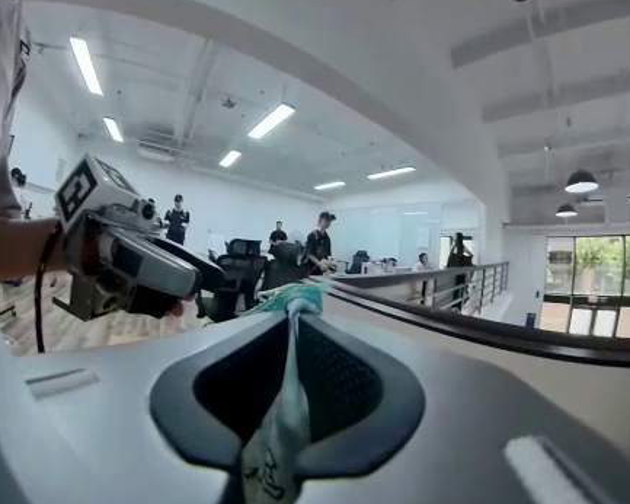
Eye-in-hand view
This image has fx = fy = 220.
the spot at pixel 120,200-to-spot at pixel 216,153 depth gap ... 488 cm
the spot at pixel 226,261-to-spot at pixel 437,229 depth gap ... 292 cm
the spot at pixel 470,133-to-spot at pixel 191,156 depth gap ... 225 cm
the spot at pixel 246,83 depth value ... 280 cm
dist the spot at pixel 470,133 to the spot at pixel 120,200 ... 395 cm
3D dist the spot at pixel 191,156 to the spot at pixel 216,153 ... 68 cm
